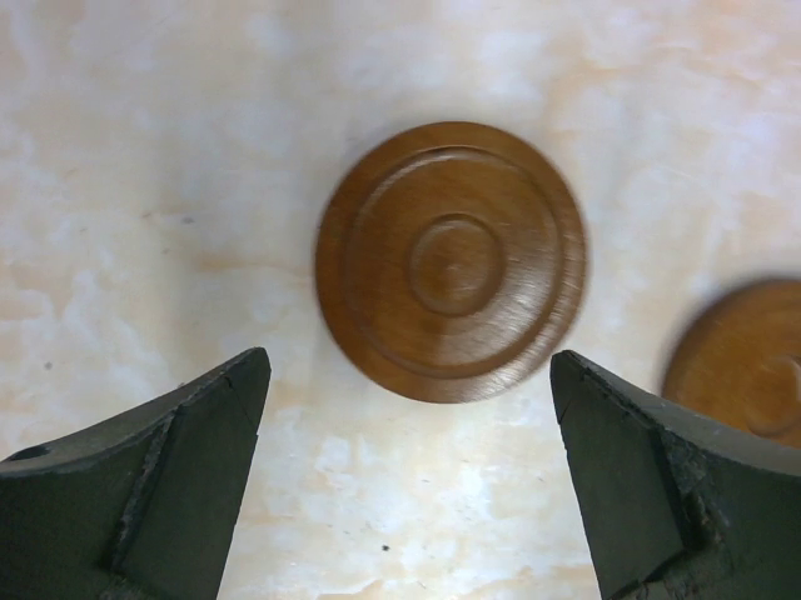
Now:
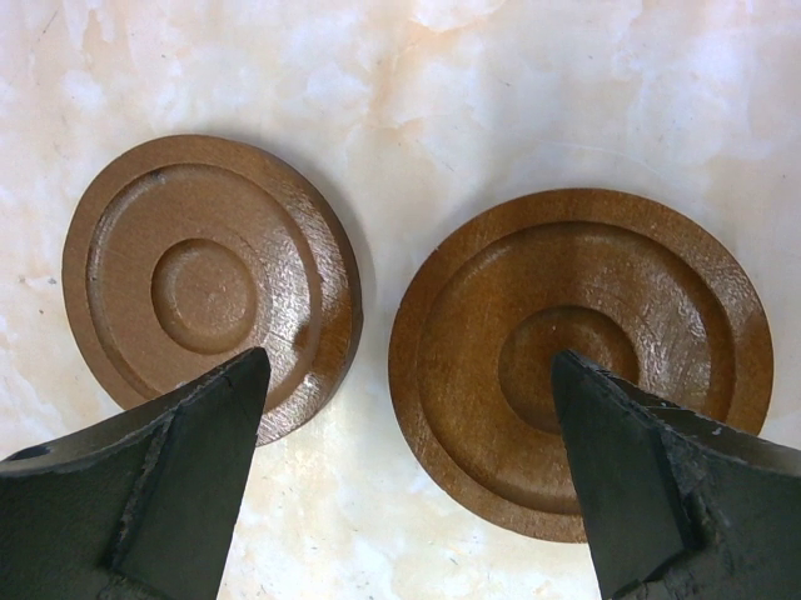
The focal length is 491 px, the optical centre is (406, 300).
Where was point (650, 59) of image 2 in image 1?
[724, 125]
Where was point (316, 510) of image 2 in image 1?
[433, 447]
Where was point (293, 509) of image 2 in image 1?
[413, 447]
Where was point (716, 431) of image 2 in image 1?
on the gripper
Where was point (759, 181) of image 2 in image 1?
[767, 214]
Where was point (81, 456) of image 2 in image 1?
on the gripper
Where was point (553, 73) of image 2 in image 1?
[669, 120]
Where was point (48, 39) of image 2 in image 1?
out of view
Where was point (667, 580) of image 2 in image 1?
on the gripper
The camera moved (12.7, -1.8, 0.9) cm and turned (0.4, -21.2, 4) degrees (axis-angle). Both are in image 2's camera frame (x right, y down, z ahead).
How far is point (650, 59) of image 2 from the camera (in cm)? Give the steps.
Same point in image 1: (724, 125)
Lens distortion: small
Corrected for the turn = (724, 125) rotated by (-0.4, 21.2, -4) degrees = (1060, 17)
Disparity in x = 1060 - 650 = 410 px
Pixels from centre = 1060 - 406 = 654 px
Depth = (focal length * move right - pixels from centre * move ahead) / disparity = (491 * 12.7 - 654 * 0.9) / 410 = (6235.7 - 588.6) / 410 = 5647.1 / 410 = 13.8 cm
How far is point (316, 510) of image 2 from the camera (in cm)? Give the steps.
Same point in image 1: (433, 447)
Lens distortion: small
Corrected for the turn = (433, 447) rotated by (-0.4, 21.2, -4) degrees = (640, 456)
Disparity in x = 640 - 316 = 324 px
Pixels from centre = 640 - 406 = 234 px
Depth = (focal length * move right - pixels from centre * move ahead) / disparity = (491 * 12.7 - 234 * 0.9) / 324 = (6235.7 - 210.6) / 324 = 6025.1 / 324 = 18.6 cm
